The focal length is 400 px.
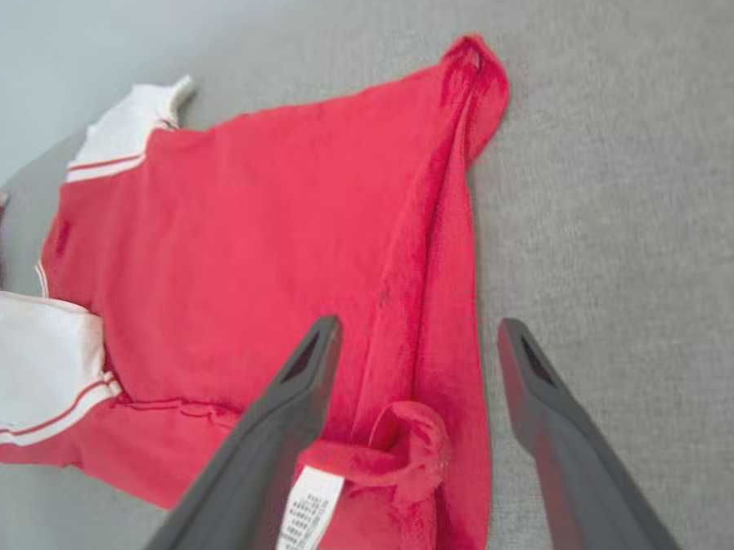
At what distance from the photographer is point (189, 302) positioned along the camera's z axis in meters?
0.27

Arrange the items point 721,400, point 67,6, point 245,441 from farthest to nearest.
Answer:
point 67,6, point 721,400, point 245,441

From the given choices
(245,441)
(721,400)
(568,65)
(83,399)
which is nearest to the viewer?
(245,441)

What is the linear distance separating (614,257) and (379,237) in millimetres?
108

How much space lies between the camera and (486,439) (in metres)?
0.16

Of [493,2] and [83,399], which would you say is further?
[83,399]

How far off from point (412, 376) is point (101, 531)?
279 mm

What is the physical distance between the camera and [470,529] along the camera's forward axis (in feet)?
0.51

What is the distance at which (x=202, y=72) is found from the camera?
35.6cm

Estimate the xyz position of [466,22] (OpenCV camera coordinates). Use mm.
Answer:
(53, -135, 216)

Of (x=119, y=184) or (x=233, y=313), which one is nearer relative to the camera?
(x=233, y=313)

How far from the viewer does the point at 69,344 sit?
305 millimetres

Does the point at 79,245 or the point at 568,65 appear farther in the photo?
the point at 79,245

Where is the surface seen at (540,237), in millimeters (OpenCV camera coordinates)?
(74, -17, 166)

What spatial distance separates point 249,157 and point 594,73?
0.20 metres

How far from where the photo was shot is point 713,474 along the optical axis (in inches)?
4.70

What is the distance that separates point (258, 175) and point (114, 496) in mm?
244

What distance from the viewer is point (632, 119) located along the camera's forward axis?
0.518ft

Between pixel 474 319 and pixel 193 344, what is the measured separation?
17.4cm

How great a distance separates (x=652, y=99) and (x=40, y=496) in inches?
19.85

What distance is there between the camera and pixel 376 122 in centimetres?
22.4

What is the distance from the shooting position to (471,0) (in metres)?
0.22

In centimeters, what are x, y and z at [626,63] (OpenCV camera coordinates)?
(11.2, -9.3, 16.5)
